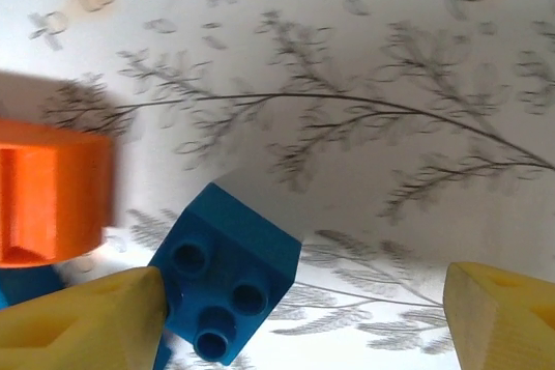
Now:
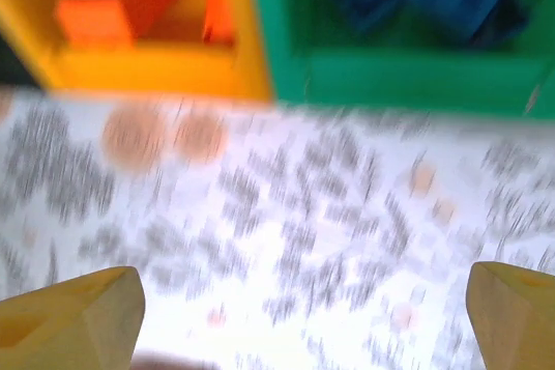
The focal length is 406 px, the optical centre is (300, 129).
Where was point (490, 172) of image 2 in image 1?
out of view
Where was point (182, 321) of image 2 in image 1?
[26, 0]
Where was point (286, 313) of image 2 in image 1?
out of view
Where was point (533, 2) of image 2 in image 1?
out of view
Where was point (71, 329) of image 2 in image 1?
on the gripper
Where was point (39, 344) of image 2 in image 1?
on the gripper
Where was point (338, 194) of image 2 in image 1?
out of view
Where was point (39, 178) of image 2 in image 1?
out of view
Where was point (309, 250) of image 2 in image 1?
out of view
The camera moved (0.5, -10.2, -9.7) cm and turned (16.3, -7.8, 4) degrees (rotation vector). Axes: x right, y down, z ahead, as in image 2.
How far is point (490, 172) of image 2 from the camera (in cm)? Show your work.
In image 1: out of view, so can't triangulate
Estimated depth ≈ 19.1 cm
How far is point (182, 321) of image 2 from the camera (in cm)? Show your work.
In image 1: (26, 0)
Lens distortion: small
Corrected for the turn = (26, 0) rotated by (-16.3, 7.8, -4) degrees = (105, 140)
Parallax in y = 140 − 321 = -181 px
Pixels from centre = 140 − 129 = 11 px
Depth = (focal length × move down − pixels from centre × move ahead) / parallax = (406 × (-10.2) − 11 × (-9.7)) / (-181) = (-4141.2 − (-106.7)) / (-181) = -4034.5 / (-181) = 22.3 cm
